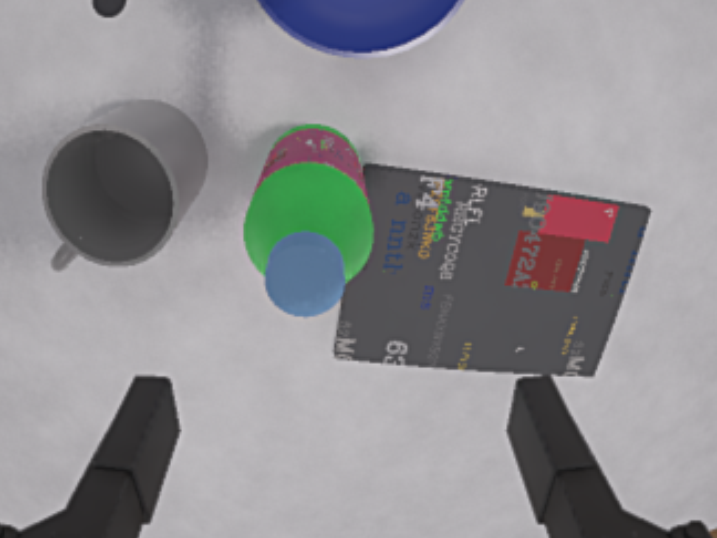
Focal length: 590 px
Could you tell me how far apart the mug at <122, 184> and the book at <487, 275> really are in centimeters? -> 24.4
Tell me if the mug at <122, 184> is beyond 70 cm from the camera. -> no
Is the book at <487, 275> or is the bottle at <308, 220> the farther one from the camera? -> book
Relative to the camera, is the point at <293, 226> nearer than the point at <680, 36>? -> yes
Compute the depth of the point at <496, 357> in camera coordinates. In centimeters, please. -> 41.4
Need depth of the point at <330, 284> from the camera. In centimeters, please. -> 21.9
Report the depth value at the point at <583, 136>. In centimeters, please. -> 35.7
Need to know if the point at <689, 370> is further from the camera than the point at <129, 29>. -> yes
